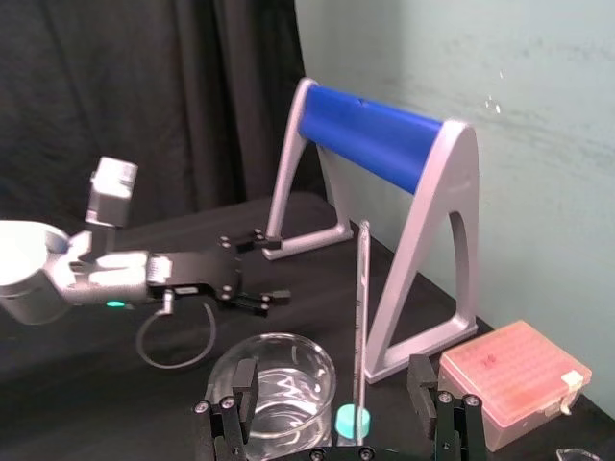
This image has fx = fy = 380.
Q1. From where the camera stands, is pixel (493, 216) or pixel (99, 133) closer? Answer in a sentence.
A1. The nearer to the camera, of pixel (493, 216) and pixel (99, 133), is pixel (493, 216).

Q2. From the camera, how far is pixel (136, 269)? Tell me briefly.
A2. The depth at pixel (136, 269) is 38.9 cm.

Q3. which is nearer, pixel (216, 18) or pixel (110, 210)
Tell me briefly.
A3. Depth-wise, of pixel (216, 18) and pixel (110, 210), the nearer is pixel (110, 210).

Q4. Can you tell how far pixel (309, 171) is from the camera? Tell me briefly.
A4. By my estimate, pixel (309, 171) is 124.8 cm from the camera.

